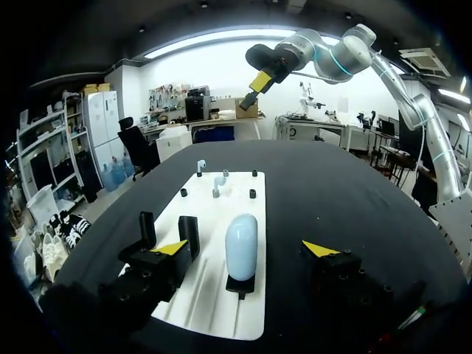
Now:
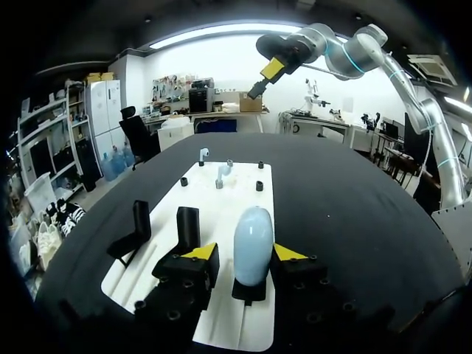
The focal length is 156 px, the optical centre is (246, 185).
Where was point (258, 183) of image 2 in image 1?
[251, 191]
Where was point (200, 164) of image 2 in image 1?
[198, 175]
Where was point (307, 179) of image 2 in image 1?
[299, 184]
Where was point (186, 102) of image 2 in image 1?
[183, 110]
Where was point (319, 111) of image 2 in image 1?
[315, 113]
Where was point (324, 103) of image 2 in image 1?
[319, 105]
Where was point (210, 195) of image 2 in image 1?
[208, 203]
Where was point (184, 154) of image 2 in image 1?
[183, 166]
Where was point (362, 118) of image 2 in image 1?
[358, 117]
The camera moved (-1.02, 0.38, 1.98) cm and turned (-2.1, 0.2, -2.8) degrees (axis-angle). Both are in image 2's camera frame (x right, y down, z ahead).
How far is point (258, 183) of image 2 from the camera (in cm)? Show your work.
In image 1: (251, 191)
Lens distortion: small
Corrected for the turn = (251, 191) rotated by (2.1, -0.2, 2.8) degrees = (250, 186)
Parallax in x = 250 - 258 = -8 px, too small to triangulate
Estimated depth ≈ 23.0 cm
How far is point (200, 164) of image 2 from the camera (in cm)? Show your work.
In image 1: (198, 175)
Lens distortion: small
Corrected for the turn = (198, 175) rotated by (2.1, -0.2, 2.8) degrees = (198, 167)
Parallax in y = 167 - 164 = 3 px, too small to triangulate
Estimated depth ≈ 30.6 cm
